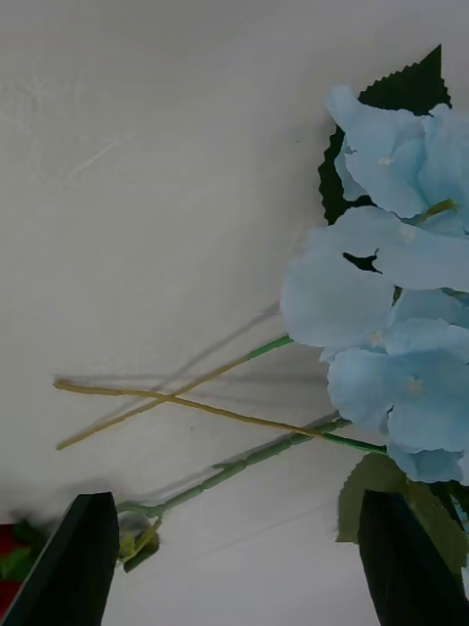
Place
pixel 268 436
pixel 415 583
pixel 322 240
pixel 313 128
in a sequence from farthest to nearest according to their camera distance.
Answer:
1. pixel 268 436
2. pixel 313 128
3. pixel 322 240
4. pixel 415 583

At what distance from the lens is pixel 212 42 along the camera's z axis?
159mm

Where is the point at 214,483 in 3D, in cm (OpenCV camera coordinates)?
(-1.0, 11.6, 26.2)

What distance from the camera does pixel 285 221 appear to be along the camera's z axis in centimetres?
19.4

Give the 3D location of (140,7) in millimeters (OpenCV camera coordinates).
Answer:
(-36, -123, 152)

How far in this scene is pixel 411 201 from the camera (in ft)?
0.468

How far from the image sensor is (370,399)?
132 mm

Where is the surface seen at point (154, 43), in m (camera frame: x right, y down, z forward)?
(-0.031, -0.112, 0.157)

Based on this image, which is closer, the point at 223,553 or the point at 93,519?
the point at 93,519

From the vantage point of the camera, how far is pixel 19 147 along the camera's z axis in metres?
0.168

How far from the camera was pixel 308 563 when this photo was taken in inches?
12.31

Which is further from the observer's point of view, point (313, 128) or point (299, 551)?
point (299, 551)

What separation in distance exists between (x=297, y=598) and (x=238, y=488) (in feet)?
0.493

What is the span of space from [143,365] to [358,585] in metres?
0.287

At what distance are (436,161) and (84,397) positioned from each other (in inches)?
8.25

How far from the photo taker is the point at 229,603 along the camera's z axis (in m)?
0.325

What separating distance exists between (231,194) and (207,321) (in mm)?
69

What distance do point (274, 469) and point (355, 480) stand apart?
0.202ft

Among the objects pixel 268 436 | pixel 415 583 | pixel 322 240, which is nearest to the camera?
pixel 415 583

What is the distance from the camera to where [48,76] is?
158mm

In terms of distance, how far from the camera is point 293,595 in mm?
329

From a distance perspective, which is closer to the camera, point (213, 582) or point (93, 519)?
point (93, 519)

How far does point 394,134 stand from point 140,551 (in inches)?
11.77
